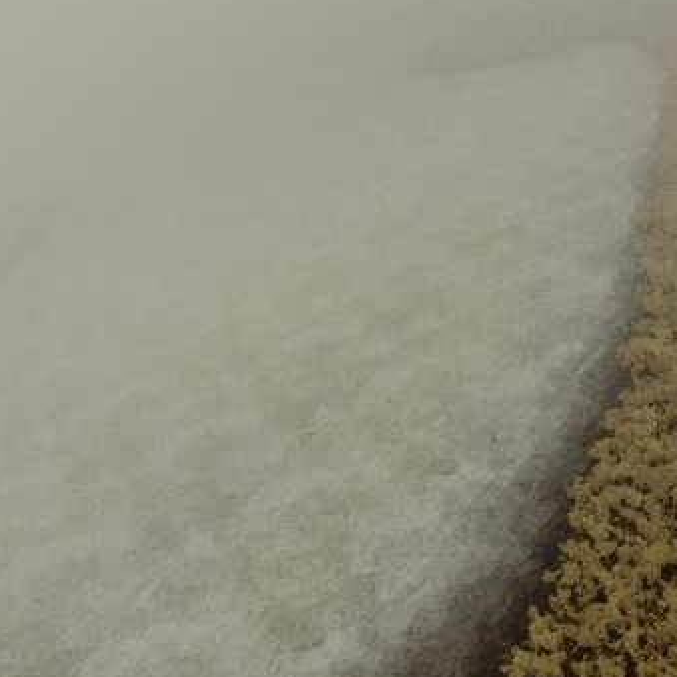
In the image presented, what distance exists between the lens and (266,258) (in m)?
31.1

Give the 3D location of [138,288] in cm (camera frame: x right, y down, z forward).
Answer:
(-1023, -259, 3275)

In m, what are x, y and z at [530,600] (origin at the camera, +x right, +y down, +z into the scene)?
(3.63, 4.94, 12.19)

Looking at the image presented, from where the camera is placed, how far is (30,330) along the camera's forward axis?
32.1 meters

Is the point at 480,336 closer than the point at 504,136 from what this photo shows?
Yes

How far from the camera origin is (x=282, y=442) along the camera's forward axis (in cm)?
1878

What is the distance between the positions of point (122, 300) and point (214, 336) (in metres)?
8.73

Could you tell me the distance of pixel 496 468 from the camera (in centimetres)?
1525

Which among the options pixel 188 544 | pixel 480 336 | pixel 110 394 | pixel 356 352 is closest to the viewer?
pixel 188 544

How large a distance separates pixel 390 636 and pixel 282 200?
28971 millimetres

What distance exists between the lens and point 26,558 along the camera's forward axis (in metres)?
17.9

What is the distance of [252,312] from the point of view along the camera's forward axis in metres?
26.5

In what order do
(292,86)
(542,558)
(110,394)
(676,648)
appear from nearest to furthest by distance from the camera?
(676,648) → (542,558) → (110,394) → (292,86)

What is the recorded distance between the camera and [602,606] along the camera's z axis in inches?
441

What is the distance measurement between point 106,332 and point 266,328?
29.2 ft

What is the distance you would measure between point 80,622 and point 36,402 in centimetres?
1243

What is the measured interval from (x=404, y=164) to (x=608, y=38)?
19310mm

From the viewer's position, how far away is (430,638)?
40.3 feet

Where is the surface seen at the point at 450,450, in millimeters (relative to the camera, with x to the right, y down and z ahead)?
(2854, 2836, 16365)

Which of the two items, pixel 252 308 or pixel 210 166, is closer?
pixel 252 308

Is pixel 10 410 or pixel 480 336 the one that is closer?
pixel 480 336
